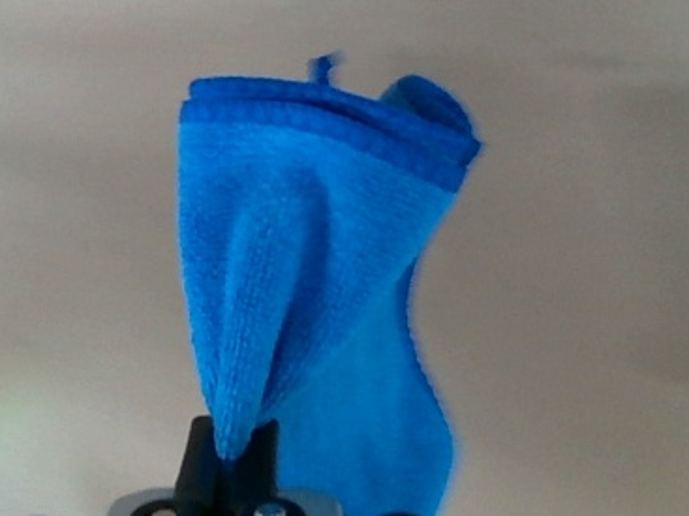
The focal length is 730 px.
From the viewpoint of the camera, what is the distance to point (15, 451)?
0.72m

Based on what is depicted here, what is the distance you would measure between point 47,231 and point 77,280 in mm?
48

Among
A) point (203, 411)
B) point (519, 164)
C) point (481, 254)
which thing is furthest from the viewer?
point (203, 411)

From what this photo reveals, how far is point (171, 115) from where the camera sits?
476 millimetres

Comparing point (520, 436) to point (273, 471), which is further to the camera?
point (520, 436)

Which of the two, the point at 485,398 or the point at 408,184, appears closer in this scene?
the point at 408,184

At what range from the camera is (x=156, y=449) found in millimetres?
604

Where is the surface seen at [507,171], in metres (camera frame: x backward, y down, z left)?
(-0.387, -0.046, -0.085)

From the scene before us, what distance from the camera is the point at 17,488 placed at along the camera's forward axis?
747 mm

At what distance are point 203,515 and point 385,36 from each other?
315 mm

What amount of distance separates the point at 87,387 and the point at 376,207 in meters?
0.54

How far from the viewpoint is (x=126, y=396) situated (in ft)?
1.97

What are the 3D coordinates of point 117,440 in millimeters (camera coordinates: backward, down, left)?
(-627, 157, 197)

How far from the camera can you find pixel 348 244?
0.14m

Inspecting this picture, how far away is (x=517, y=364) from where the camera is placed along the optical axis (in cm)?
42.7

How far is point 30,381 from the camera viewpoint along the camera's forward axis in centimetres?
66.3

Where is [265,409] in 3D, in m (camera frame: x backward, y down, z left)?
(-0.146, 0.030, 0.016)

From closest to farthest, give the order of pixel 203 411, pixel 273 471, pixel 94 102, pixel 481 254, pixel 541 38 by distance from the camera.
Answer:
pixel 273 471, pixel 541 38, pixel 481 254, pixel 94 102, pixel 203 411

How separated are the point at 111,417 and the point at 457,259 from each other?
356mm

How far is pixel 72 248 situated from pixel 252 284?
0.47m

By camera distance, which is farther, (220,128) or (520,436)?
(520,436)

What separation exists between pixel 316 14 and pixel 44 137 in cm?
26.2

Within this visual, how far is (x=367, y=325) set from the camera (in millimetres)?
161
